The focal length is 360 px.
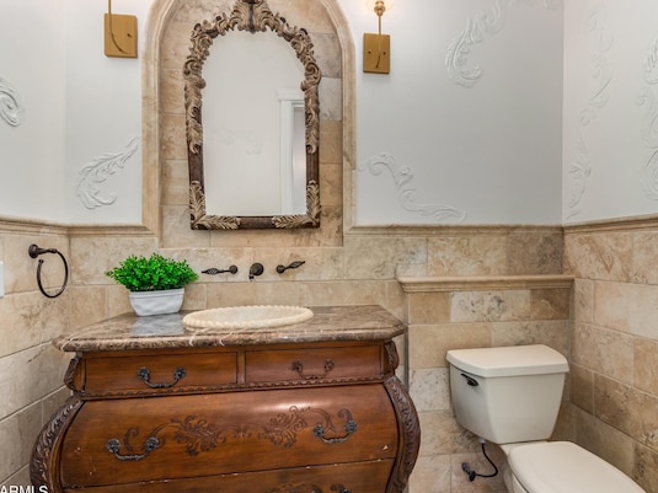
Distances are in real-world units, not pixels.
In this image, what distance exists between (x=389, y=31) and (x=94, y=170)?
1464 millimetres

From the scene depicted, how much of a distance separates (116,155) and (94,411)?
3.42 feet

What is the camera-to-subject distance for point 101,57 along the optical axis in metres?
1.62

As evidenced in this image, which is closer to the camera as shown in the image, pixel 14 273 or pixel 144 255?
pixel 14 273

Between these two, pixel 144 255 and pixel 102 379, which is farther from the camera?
pixel 144 255

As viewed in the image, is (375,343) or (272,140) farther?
(272,140)

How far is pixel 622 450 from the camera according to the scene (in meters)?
1.36

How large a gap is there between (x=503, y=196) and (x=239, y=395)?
1487mm

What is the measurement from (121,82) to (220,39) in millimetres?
469

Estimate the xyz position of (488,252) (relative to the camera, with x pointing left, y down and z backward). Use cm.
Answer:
(-80, 3, -171)

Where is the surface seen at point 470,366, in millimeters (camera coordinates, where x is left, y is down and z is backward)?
(-587, 498, -1418)

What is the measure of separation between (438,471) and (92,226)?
6.24 ft

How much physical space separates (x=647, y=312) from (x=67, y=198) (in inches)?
94.7

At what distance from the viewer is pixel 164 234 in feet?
5.49

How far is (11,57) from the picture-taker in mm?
1338

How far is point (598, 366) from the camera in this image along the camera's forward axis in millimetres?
1510

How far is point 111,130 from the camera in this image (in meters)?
1.62

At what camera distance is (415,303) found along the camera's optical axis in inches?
64.2

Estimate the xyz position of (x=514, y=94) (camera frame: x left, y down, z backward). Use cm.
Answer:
(-94, -76, -173)

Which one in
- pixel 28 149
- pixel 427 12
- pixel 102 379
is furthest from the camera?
pixel 427 12

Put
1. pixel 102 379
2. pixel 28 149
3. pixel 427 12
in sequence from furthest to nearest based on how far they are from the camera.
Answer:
1. pixel 427 12
2. pixel 28 149
3. pixel 102 379

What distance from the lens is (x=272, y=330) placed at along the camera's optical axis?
117 centimetres

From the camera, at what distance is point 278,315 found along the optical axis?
151cm
